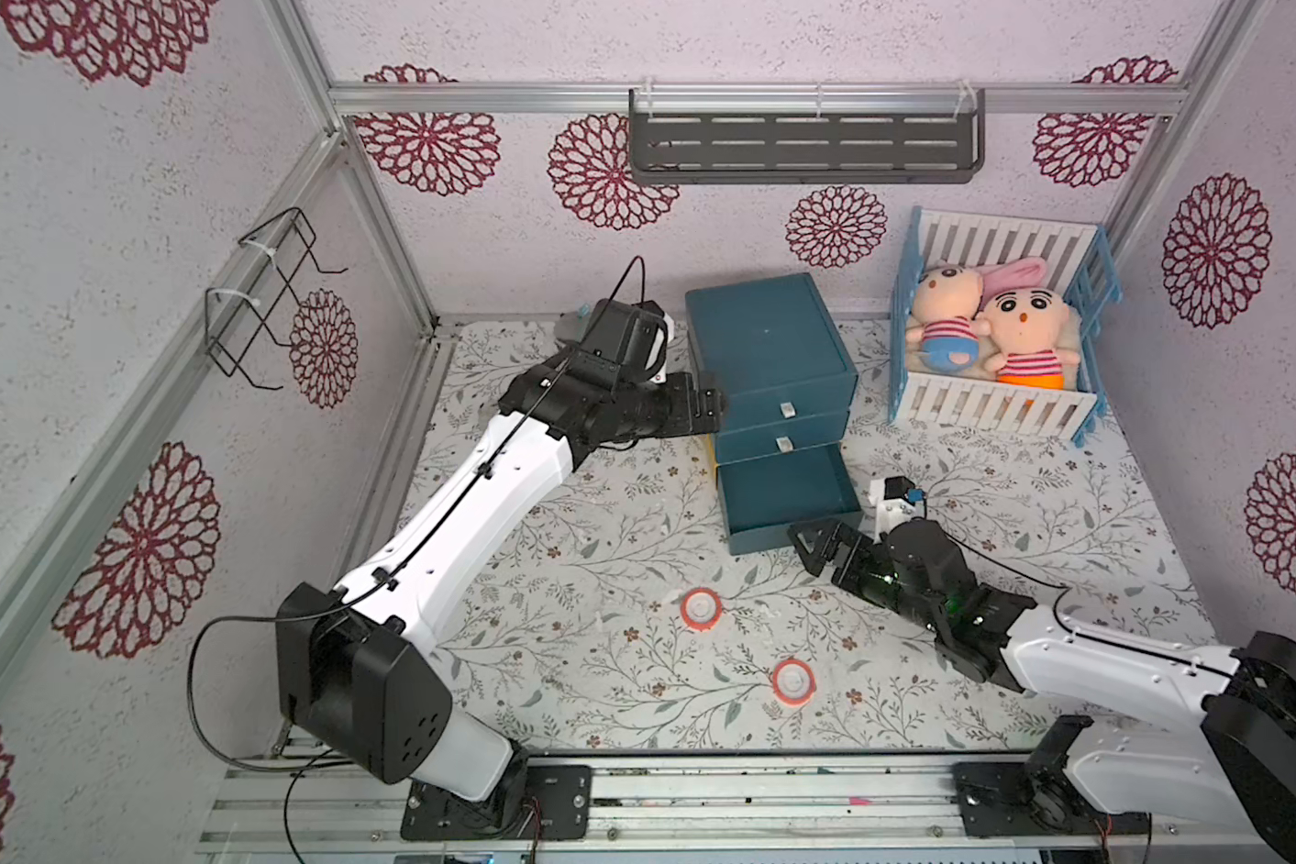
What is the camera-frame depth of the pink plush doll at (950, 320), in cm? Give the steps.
Opposite edges: (940, 371), (960, 268)
Actual size ≈ 16.8 cm
Apparent size = √((960 - 940)² + (371 - 268)²) = 105 px
Focal length ≈ 680 px
Depth = focal length × actual size / apparent size = 680 × 16.8 / 105 = 108.8 cm
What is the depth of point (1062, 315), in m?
1.033
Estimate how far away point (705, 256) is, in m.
1.194
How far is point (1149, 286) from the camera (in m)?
1.081
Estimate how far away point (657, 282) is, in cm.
123.2
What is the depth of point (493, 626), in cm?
88.5
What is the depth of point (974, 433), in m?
1.086
